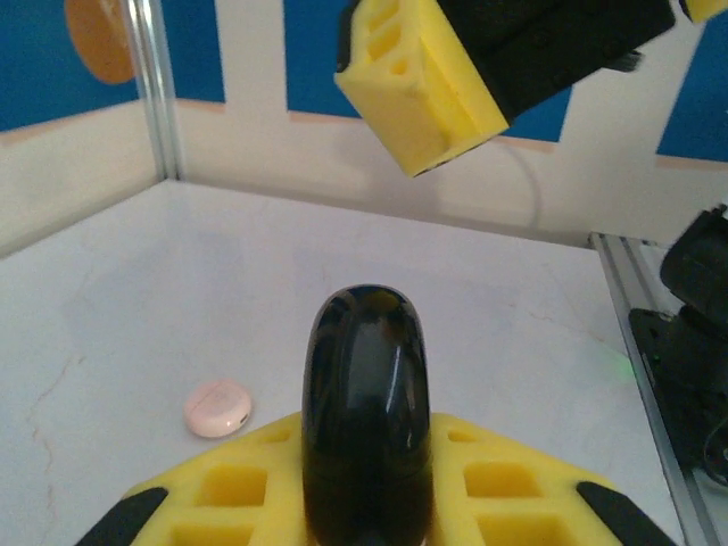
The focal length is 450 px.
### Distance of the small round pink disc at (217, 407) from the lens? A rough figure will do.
329 mm

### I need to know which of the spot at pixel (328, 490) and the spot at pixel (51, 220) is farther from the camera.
the spot at pixel (51, 220)

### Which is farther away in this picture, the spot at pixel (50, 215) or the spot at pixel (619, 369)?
the spot at pixel (50, 215)

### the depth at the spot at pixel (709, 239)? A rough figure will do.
334 mm

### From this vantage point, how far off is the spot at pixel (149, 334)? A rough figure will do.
428 mm

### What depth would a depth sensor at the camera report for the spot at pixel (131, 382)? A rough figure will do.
374 mm

